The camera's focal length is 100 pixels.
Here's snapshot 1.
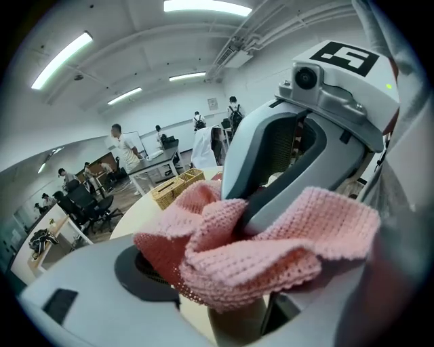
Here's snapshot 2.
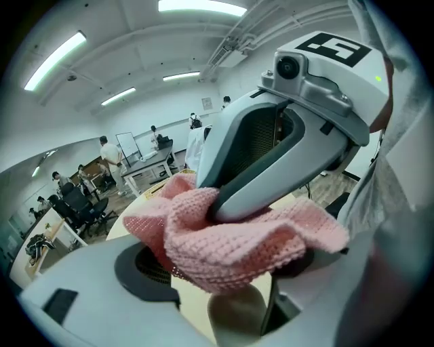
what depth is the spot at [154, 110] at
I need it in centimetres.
361.0 centimetres
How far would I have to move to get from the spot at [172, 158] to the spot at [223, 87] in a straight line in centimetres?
406.9 centimetres
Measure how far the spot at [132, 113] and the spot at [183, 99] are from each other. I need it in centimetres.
232.1 centimetres
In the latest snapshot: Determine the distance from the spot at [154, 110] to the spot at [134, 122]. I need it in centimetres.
102.8 centimetres
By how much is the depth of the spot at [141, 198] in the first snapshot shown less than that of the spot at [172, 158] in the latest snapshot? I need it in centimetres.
211.8 centimetres
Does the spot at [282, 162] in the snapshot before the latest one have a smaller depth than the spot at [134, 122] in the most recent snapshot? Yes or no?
yes
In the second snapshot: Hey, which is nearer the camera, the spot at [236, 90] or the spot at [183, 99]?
the spot at [236, 90]
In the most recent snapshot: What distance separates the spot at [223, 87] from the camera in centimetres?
389.9 centimetres
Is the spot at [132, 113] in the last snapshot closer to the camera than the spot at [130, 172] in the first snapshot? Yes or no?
no
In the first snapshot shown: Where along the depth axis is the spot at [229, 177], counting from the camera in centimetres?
8.1 centimetres
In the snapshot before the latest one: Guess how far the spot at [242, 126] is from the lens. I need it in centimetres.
10.1 centimetres
